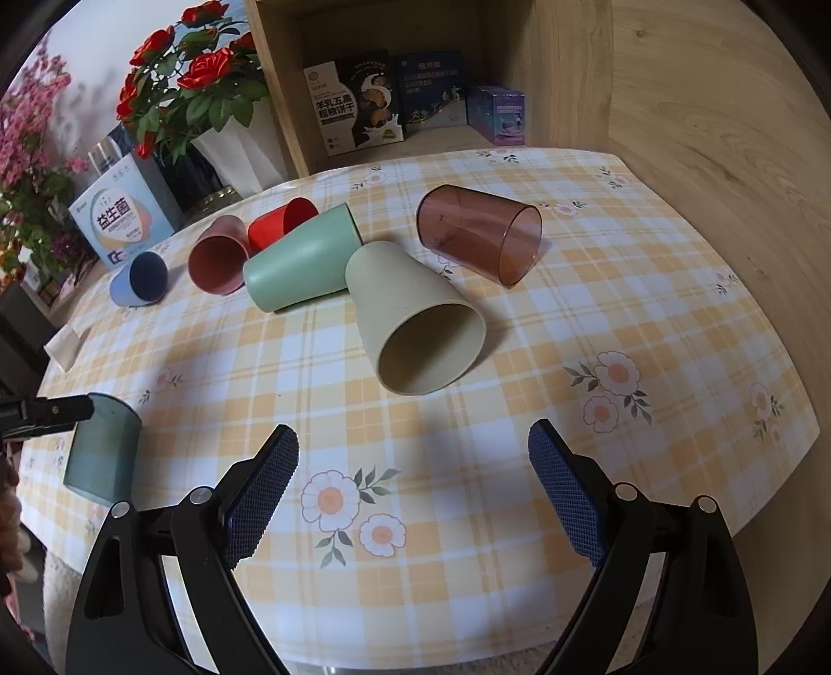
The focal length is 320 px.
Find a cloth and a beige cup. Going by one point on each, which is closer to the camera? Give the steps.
Cloth: at (414, 542), depth ≈ 15.6 cm
Beige cup: at (422, 334), depth ≈ 22.8 cm
Depths: 15.6 < 22.8
Answer: cloth
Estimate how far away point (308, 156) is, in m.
0.452
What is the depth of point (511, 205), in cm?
22.0
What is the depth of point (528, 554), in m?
0.141
